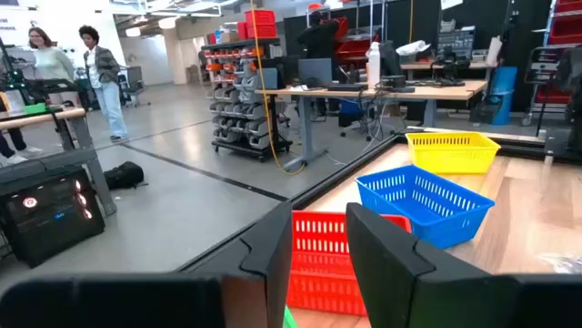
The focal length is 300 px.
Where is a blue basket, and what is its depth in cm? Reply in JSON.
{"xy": [429, 206], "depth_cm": 45.5}
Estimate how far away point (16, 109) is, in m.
2.103
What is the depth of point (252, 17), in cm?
272.3
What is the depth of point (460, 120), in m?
3.508
